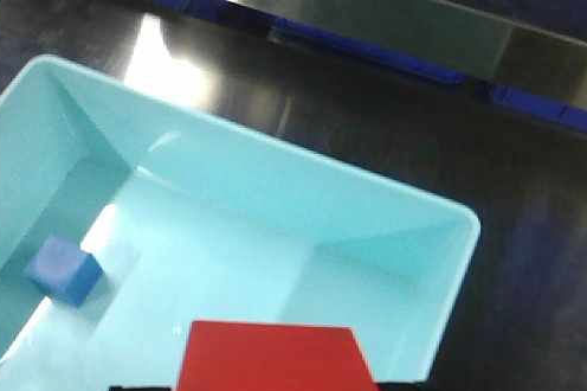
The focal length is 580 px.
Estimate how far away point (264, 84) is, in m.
0.53
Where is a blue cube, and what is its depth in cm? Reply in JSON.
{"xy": [65, 271], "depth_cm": 40.1}
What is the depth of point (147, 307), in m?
0.43
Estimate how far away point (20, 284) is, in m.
0.43
